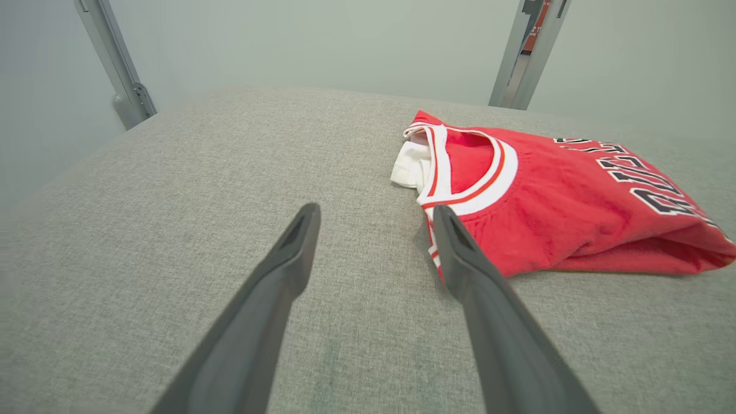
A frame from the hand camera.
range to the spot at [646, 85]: 0.623 metres
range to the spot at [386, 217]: 0.218 metres
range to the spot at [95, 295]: 0.166 metres
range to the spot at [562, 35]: 0.588 metres
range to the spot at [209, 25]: 0.652 metres
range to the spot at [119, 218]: 0.211 metres
